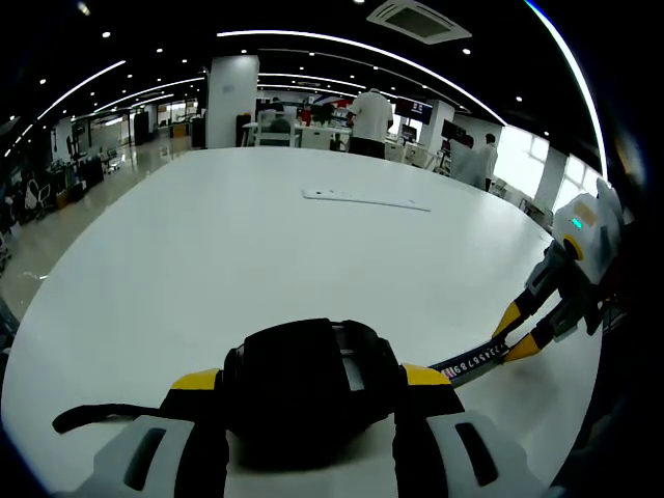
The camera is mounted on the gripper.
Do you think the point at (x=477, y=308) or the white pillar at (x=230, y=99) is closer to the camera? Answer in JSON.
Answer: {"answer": "point at (x=477, y=308)"}
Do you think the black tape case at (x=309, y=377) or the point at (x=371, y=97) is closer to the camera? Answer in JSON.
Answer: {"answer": "black tape case at (x=309, y=377)"}
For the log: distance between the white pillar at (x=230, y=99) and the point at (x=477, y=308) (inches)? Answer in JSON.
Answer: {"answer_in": 210.3}
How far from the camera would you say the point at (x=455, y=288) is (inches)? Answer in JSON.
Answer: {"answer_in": 9.4}
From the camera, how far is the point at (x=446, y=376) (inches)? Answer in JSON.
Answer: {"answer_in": 5.6}
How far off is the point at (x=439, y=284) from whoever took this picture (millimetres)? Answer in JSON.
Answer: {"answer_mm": 242}
